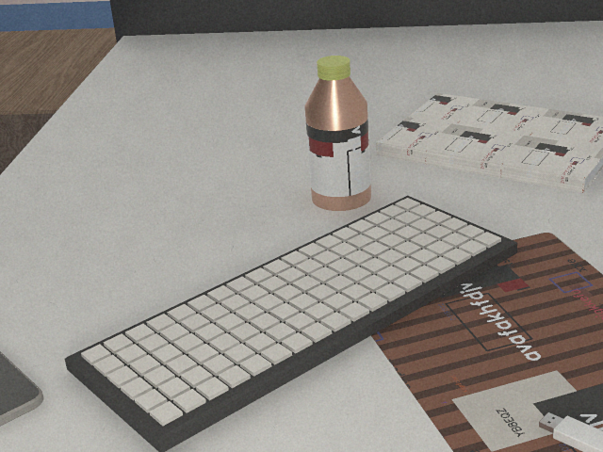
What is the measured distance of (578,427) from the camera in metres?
0.64

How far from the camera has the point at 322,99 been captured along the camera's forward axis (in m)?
0.91

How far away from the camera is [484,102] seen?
1120 mm

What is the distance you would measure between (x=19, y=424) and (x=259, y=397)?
16.9 centimetres

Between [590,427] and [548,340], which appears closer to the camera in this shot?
[590,427]

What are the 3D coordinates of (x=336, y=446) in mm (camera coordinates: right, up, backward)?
(23, -144, -657)

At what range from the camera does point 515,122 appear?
1063mm

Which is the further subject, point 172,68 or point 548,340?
point 172,68

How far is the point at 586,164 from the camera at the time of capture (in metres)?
0.96

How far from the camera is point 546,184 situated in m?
0.96

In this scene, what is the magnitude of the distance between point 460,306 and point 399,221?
0.12 meters

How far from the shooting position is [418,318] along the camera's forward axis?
77.9 cm

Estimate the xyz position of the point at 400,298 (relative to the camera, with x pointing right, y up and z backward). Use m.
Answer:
(0.077, -0.057, -0.780)

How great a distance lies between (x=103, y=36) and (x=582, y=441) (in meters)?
1.43

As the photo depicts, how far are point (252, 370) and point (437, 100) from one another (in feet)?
1.73

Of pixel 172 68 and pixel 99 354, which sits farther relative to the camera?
pixel 172 68

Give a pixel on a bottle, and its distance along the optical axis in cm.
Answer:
[337, 138], 91.2 cm

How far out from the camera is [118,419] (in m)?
0.70
